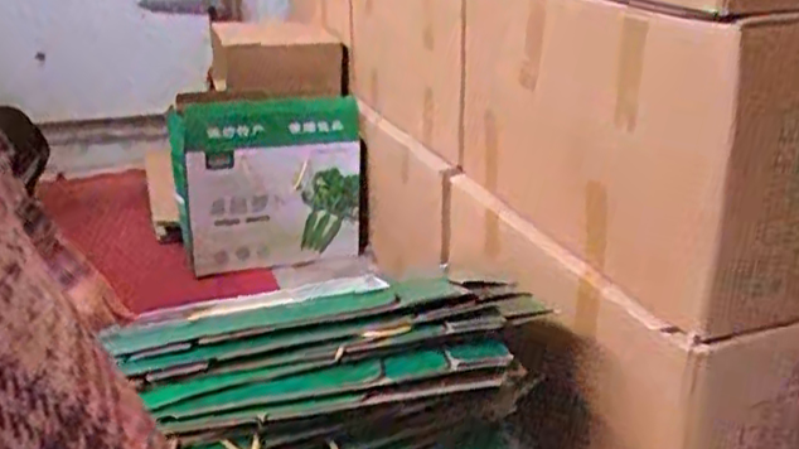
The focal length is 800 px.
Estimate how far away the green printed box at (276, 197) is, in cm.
170.9
